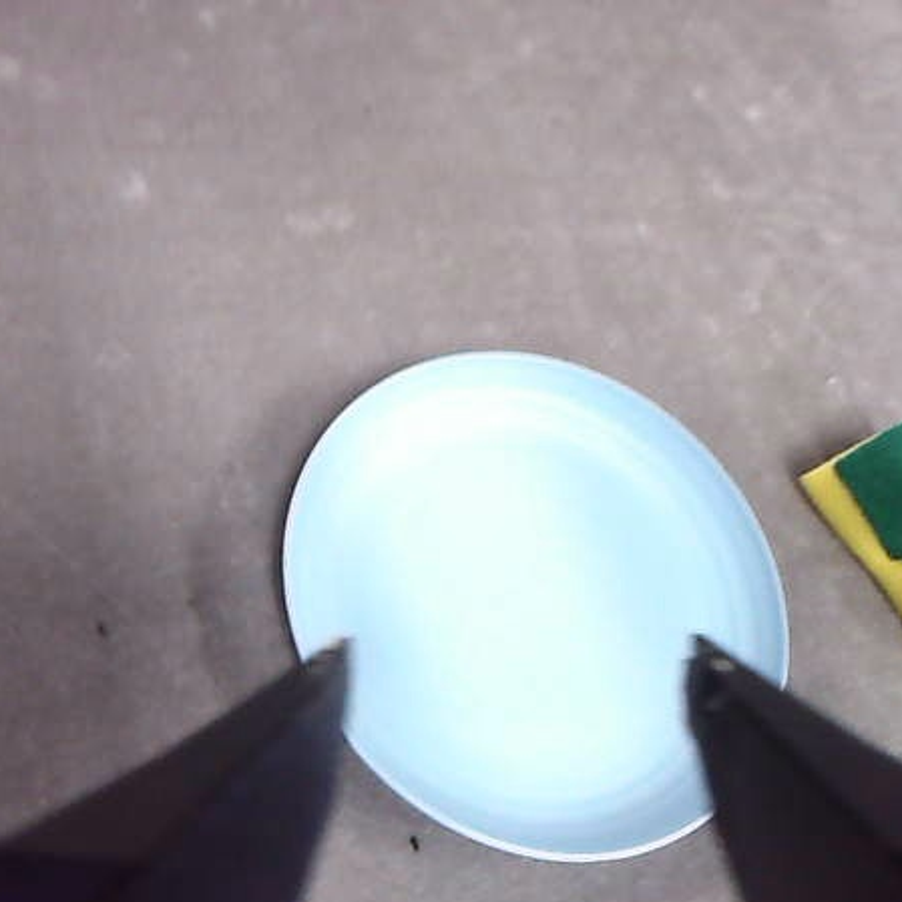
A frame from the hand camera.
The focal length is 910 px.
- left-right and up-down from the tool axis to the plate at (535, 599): right by 6 millimetres, then down by 95 millimetres
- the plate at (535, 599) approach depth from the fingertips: 202 millimetres
